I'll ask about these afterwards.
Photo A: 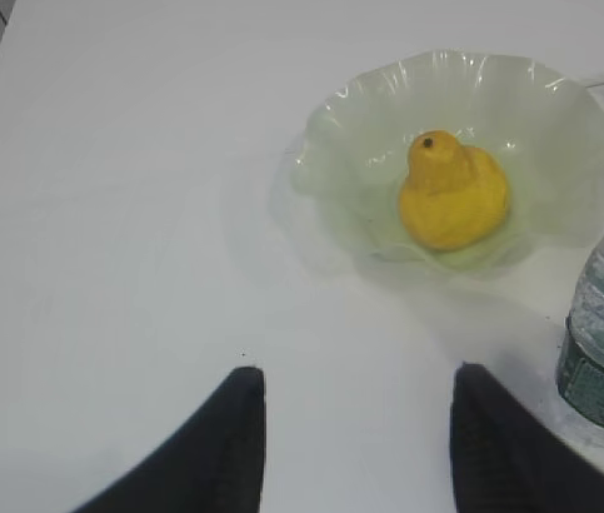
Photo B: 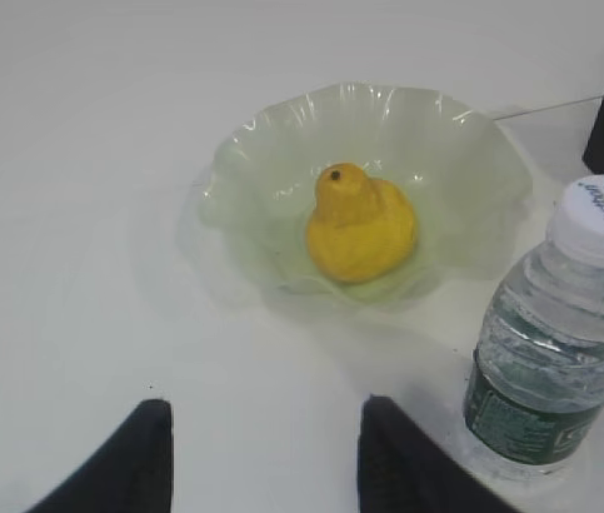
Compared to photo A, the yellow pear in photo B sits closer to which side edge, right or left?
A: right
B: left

B

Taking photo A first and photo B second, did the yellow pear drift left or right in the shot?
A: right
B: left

B

